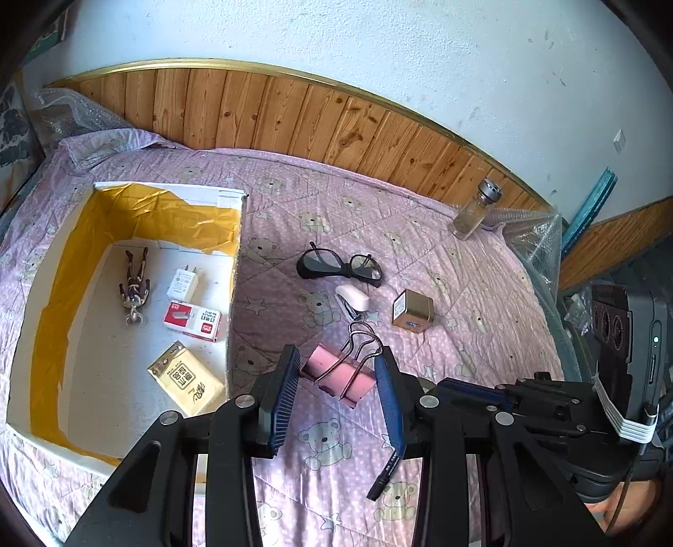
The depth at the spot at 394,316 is 403 mm.
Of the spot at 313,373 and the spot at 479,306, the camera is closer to the spot at 313,373.
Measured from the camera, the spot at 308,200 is 520 mm away.
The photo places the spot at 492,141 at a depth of 546 mm.
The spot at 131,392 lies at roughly 209 mm from the camera.
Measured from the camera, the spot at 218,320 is 292 mm away.
